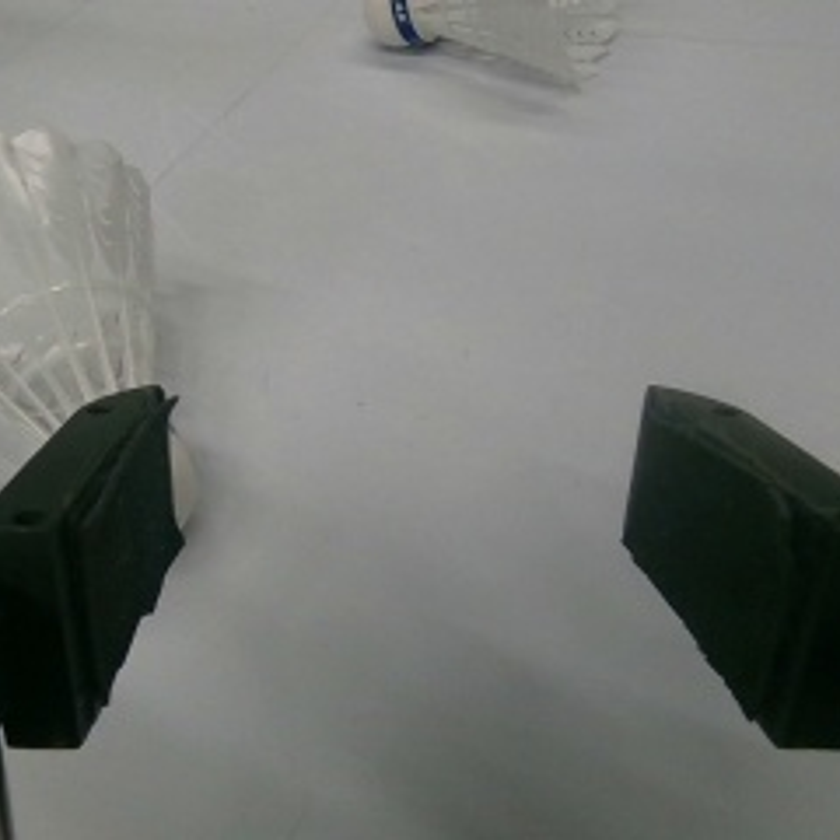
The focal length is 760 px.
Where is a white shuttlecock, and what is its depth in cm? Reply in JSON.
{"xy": [5, 257], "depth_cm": 14.2}
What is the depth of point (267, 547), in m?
0.143
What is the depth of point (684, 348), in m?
0.161
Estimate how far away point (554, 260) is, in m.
0.184
